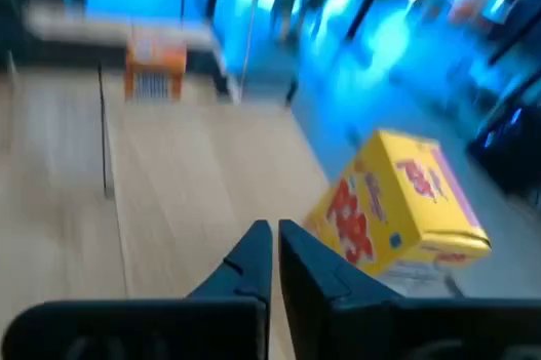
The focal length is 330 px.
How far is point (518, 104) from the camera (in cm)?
217.1
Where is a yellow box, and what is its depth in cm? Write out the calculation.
Position in the image: (392, 217)
Edges: (348, 167), (468, 263)
Size in pixels = √((468 − 348)² + (263 − 167)²) = 154 px
Real size ≈ 7.9 cm
Distance = focal length × real size / size in pixels = 330 × 7.9 / 154 = 16.9 cm
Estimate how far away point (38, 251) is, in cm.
34.8
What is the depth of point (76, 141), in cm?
45.2
